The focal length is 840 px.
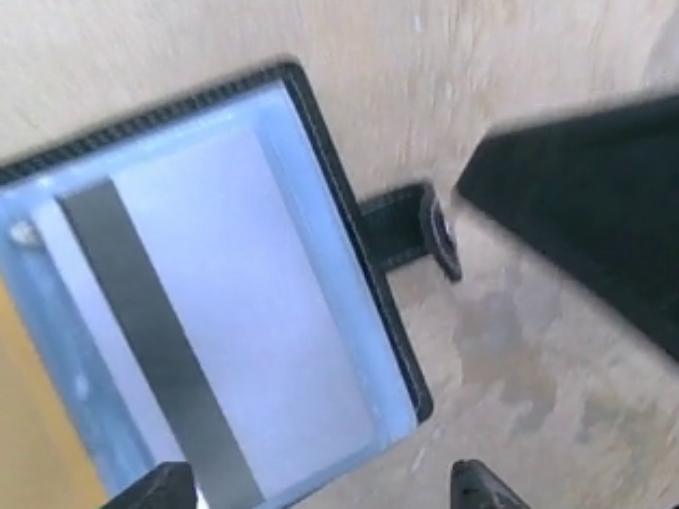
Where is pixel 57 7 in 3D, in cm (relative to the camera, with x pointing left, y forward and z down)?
(6.3, 19.4, -5.4)

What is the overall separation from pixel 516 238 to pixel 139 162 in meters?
0.098

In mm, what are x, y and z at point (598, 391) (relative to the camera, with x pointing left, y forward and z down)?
(-85, 271, 45)

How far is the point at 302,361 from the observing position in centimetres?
20.9

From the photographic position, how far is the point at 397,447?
0.236 meters

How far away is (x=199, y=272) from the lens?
0.198 m

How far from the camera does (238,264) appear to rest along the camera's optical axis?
20.2cm

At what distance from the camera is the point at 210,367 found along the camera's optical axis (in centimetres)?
19.9

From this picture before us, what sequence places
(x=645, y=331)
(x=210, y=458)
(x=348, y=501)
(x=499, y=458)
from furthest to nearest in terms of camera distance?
(x=499, y=458), (x=348, y=501), (x=210, y=458), (x=645, y=331)

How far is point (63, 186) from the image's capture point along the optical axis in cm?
18.6

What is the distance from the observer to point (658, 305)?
0.385 feet

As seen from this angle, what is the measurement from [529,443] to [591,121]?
158 mm

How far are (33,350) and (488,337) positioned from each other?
0.130 m

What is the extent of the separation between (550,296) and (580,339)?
19 mm

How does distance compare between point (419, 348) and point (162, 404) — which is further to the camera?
point (419, 348)

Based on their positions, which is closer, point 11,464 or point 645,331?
point 645,331

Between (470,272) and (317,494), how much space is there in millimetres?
78

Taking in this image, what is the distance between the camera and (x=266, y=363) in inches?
8.07

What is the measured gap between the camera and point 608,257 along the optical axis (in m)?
0.121

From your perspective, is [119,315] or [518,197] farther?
[119,315]

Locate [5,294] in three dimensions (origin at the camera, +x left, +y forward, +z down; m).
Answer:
(0.070, 0.178, 0.009)

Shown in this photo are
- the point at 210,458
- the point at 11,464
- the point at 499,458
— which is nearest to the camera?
the point at 11,464

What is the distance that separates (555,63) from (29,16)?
0.152m
